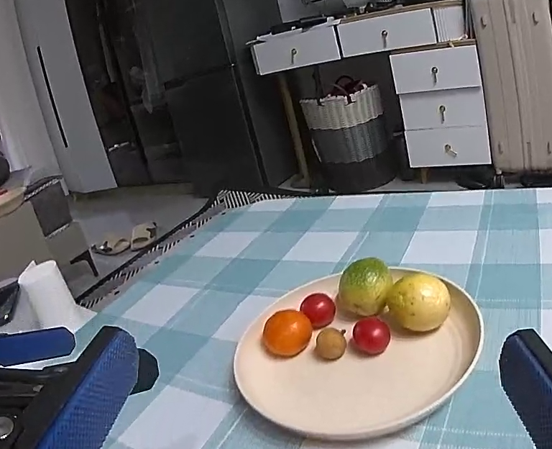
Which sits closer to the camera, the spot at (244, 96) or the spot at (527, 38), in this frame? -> spot at (527, 38)
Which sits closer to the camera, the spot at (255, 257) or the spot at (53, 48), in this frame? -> spot at (255, 257)
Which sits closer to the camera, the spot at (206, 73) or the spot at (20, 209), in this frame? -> spot at (20, 209)
